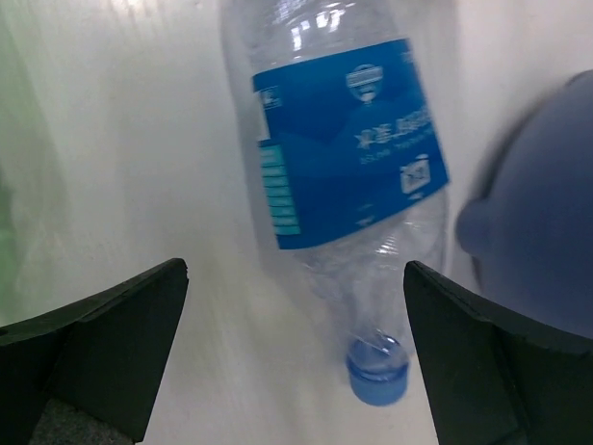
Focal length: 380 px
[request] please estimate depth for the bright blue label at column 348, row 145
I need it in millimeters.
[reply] 131 millimetres
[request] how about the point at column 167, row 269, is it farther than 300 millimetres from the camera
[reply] no
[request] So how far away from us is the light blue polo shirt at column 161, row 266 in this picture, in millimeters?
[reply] The camera can't see the light blue polo shirt from here.
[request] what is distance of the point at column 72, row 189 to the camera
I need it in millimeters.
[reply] 149 millimetres
